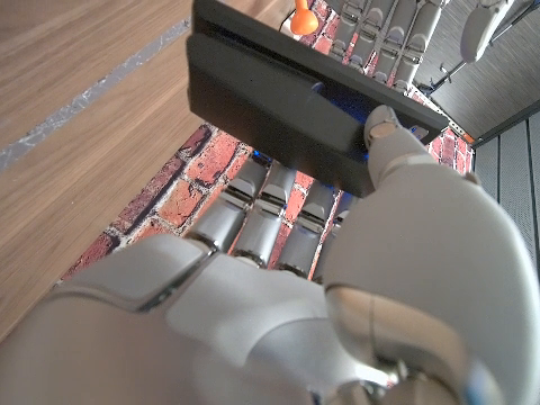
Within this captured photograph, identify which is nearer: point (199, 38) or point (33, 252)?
point (199, 38)

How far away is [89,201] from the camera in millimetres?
403

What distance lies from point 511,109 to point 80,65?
7.770 feet

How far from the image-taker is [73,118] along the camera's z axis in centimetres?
29.8

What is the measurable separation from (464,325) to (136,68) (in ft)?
1.279

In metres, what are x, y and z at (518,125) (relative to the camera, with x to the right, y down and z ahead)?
(1.802, -0.524, 1.565)

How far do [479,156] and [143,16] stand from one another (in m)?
2.323

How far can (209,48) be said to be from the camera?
4.68 inches

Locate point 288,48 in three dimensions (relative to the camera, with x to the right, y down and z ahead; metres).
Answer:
(0.010, -0.066, 0.118)

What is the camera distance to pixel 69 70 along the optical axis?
26.2 cm

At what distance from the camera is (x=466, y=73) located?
1.587 metres

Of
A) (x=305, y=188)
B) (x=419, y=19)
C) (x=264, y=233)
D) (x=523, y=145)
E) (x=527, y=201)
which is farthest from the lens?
(x=523, y=145)

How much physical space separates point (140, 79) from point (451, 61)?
80.10 inches

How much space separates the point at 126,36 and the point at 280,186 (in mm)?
271

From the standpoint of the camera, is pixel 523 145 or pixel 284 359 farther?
pixel 523 145

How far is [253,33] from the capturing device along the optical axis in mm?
117

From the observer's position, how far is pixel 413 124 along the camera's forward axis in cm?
12.3

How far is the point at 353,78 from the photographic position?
119 millimetres

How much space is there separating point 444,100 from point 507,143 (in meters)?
0.537

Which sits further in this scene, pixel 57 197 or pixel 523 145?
pixel 523 145

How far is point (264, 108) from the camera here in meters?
0.116

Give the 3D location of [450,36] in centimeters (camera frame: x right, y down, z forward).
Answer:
(118.3, -100.8, 149.7)

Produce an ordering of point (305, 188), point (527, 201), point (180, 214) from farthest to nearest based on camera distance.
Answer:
point (527, 201)
point (305, 188)
point (180, 214)
